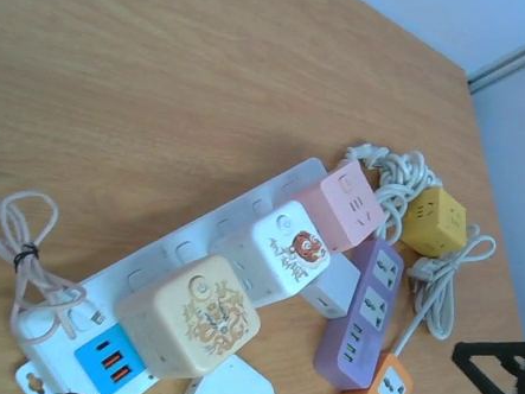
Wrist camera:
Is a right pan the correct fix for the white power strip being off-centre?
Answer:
No.
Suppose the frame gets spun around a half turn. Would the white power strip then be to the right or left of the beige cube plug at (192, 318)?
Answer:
Right.
